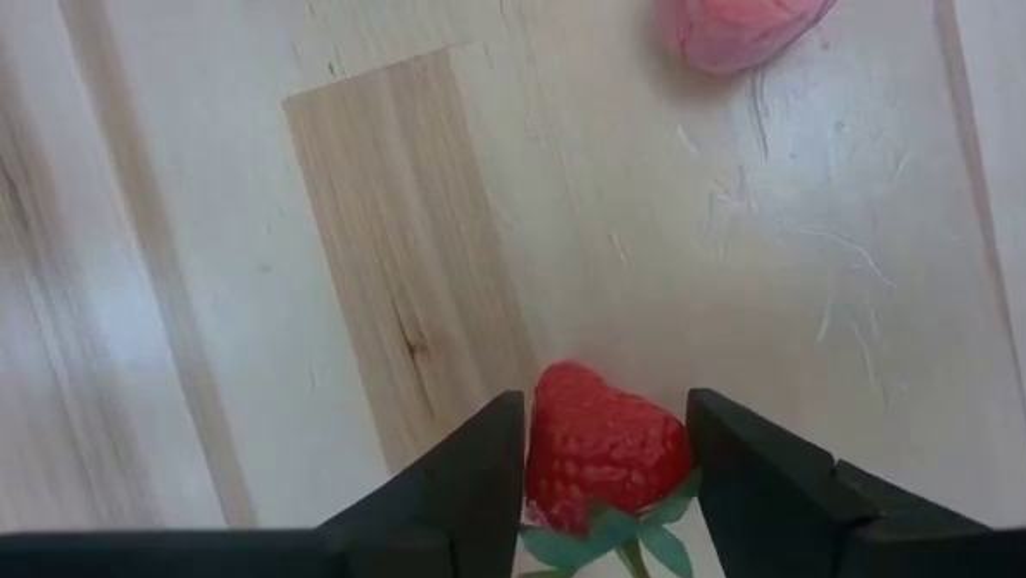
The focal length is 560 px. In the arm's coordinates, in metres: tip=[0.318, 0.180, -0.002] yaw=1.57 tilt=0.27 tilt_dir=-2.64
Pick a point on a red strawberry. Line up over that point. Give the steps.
Red strawberry: pixel (602, 458)
Going straight down, the gripper lands at: (608, 409)
Error right in the picture ≈ -0.001 m
Error up in the picture ≈ -0.004 m
Picture right, in the arm's axes = (cos(yaw), sin(yaw)) = (cos(1.57), sin(1.57)) = (0.001, 1.000)
Picture up, in the arm's axes = (-sin(yaw), cos(yaw)) = (-1.000, 0.001)
Move = error right * picture right + error up * picture up = -0.001 * (0.001, 1.000) + (-0.004) * (-1.000, 0.001) = (0.004, -0.001) m
Target = tip + move = (0.318, 0.180) + (0.004, -0.001) = (0.322, 0.179) m
Length of the move = sqrt(0.004^2 + (-0.001)^2) = 0.004 m
Lined up before the move (within 0.02 m)? 0.004 < 0.02, so yes
